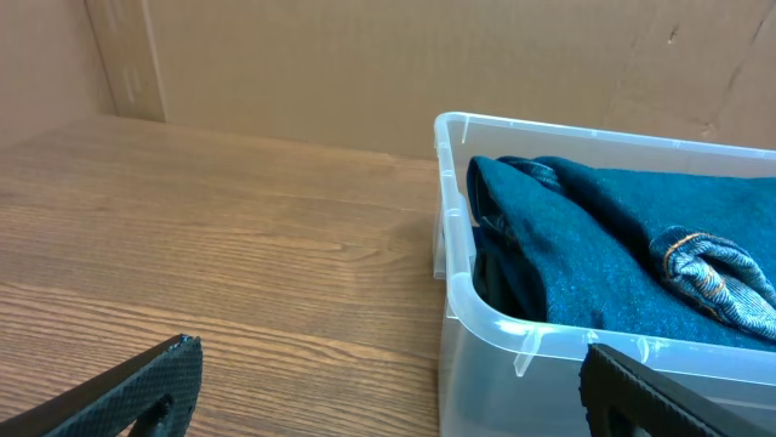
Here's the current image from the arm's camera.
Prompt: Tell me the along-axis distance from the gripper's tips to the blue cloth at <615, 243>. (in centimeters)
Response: 10.9

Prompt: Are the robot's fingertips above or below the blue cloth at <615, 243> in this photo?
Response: Below.

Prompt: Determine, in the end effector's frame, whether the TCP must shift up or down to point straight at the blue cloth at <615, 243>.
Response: down

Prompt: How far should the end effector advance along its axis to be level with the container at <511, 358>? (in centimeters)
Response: 4.9

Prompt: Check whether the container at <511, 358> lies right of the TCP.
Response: Yep.

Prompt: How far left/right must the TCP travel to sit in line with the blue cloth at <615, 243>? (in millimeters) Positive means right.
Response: +119

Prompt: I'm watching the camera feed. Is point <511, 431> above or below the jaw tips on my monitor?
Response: Below.

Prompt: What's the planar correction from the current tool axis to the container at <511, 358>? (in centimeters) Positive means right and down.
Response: [+5.1, +5.0]

